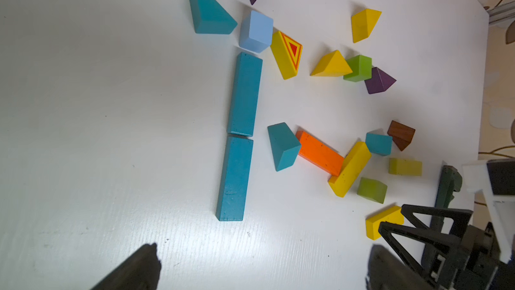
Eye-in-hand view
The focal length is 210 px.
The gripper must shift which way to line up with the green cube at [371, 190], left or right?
Right.
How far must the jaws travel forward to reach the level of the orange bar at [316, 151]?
19.8 cm.
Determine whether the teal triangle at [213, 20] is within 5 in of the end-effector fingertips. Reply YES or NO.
NO.
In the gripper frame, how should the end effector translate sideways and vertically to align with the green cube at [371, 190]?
17.6 cm right, 14.5 cm down.
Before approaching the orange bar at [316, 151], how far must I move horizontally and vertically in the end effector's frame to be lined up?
7.5 cm right, 6.9 cm down.
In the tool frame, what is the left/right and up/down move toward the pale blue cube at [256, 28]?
0.8 cm left, 7.8 cm up.
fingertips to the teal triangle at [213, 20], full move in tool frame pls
5.1 cm left, 8.6 cm up, 18.2 cm forward.
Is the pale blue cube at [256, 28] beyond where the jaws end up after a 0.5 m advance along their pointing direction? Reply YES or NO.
NO.
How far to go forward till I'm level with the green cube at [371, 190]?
21.0 cm.
